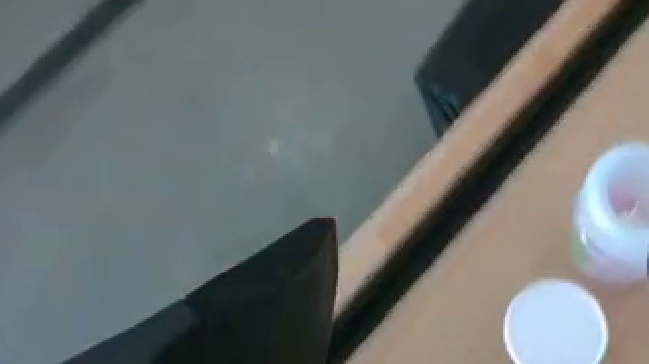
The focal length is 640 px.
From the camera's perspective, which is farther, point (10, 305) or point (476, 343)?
point (10, 305)

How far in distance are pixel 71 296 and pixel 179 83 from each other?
1.363 feet

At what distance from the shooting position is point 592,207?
0.539ft

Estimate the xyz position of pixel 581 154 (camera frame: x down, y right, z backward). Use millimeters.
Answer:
(-10, 98, -232)

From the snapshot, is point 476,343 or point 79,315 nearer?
point 476,343

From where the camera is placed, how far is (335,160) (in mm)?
1106

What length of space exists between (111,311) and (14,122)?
0.466 m

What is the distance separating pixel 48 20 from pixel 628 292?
57.12 inches

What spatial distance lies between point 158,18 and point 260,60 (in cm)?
26.3

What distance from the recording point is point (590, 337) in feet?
0.620

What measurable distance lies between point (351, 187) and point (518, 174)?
84.2 centimetres

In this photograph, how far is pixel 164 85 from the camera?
127.3 cm

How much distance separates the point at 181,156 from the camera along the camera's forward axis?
120.2 centimetres

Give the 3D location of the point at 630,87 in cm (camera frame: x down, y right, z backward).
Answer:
(-3.7, 12.0, -23.3)

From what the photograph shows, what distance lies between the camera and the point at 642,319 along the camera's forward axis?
212 millimetres

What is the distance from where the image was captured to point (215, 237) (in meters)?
1.126

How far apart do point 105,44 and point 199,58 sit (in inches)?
8.80

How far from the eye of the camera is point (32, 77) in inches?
54.56

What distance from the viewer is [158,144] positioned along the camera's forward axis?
122.9 centimetres

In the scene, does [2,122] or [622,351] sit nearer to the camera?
[622,351]

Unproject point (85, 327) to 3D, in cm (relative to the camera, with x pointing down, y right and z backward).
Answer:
(23.7, -38.4, -115.1)
